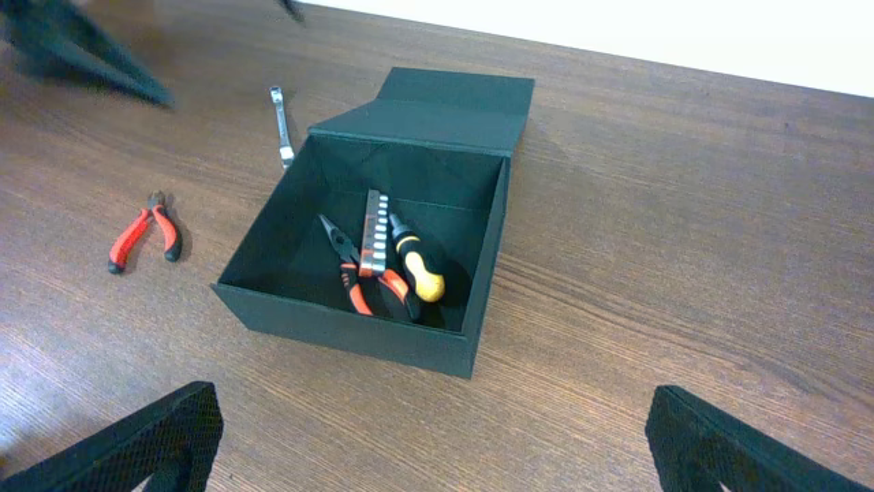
To be level with the dark green box @ (419, 145), the gripper must still advance 34.2 cm.
The approach depth from the fingertips to the screwdriver @ (426, 280) is about 26.6 cm.
Measured against the claw, the dark green box @ (419, 145) lies left.
The side offset from the fingertips to the screwdriver @ (426, 280) works out to 0.7 cm left.
